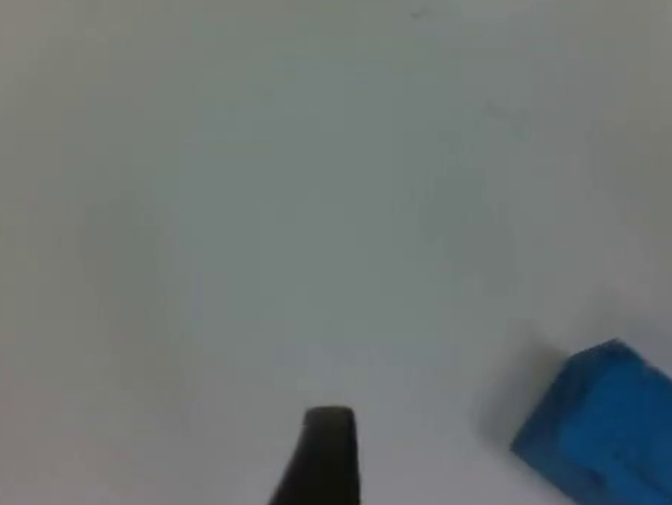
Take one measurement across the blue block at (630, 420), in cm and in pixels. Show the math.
Physical size ~ 5.8 cm
Endpoints: (571, 497), (665, 376)
Size in the image = sqrt((665 - 571)**2 + (497 - 376)**2) = 153 px
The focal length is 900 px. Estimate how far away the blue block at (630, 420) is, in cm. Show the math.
Distance = focal length * physical size / size in the image = 900 * 5.8 / 153 = 34.1 cm
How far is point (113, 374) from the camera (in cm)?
37.4
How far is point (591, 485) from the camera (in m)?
0.326
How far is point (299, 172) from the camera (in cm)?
40.6
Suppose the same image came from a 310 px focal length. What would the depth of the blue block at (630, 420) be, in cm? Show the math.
Distance = focal length * physical size / size in the image = 310 * 5.8 / 153 = 11.8 cm
